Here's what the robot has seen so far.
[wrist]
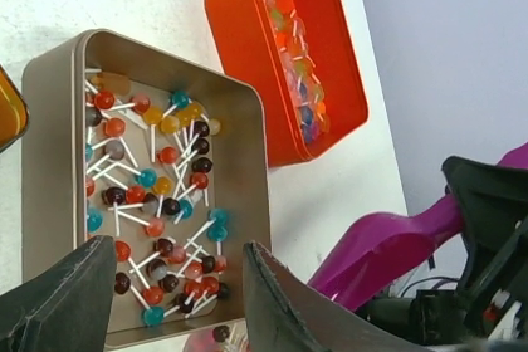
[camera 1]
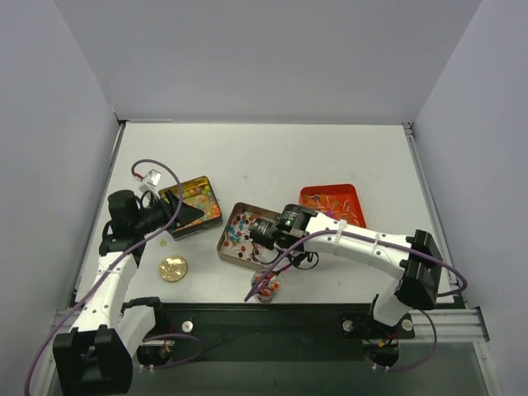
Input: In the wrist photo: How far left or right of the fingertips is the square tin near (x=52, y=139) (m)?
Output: Should be 0.076 m left.
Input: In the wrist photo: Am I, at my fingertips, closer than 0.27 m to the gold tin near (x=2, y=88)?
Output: yes
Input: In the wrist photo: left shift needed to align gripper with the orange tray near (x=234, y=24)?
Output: no
